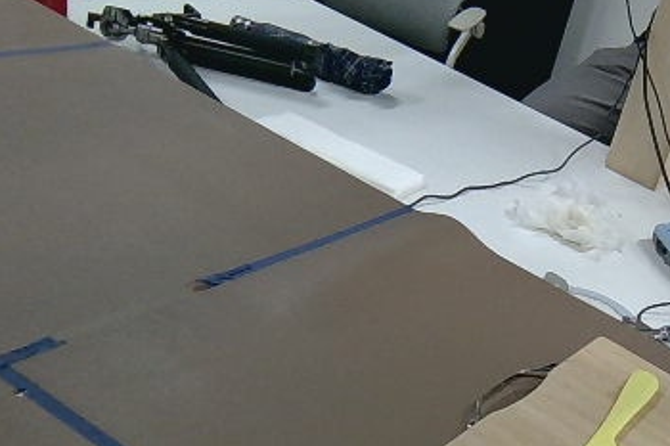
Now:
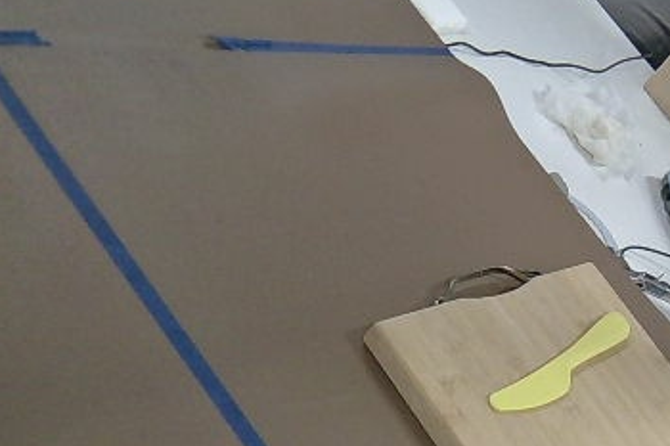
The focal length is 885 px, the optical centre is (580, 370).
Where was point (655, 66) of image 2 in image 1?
[608, 142]
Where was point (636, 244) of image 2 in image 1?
[649, 304]
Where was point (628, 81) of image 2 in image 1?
[587, 166]
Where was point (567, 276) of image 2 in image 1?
[582, 357]
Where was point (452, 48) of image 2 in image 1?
[417, 205]
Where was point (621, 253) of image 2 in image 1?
[637, 318]
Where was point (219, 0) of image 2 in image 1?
[195, 248]
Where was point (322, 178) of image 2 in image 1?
[332, 360]
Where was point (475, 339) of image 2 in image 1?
[515, 444]
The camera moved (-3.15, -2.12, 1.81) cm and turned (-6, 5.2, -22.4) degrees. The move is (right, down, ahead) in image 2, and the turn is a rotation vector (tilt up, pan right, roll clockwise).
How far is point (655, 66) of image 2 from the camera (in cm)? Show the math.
Match in image 1: (608, 142)
Lens distortion: small
With the camera's turn undone = (608, 142) rotated by (6, -5.2, 22.4) degrees = (635, 57)
Parallax in x = 635 - 655 = -20 px
Pixels from centre = 635 - 580 = 55 px
Depth = (focal length * move right - pixels from centre * move ahead) / parallax = (885 * (-3.15) - 55 * 1.81) / (-20) = (-2787.75 - 99.55) / (-20) = -2887.3 / (-20) = 144.4 cm
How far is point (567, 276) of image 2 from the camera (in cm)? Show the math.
Match in image 1: (582, 357)
Lens distortion: small
With the camera's turn undone = (582, 357) rotated by (6, -5.2, 22.4) degrees = (526, 252)
Parallax in x = 526 - 567 = -41 px
Pixels from centre = 526 - 580 = -54 px
Depth = (focal length * move right - pixels from centre * move ahead) / parallax = (885 * (-3.15) - (-54) * 1.81) / (-41) = (-2787.75 - (-97.74)) / (-41) = -2690.01 / (-41) = 65.6 cm
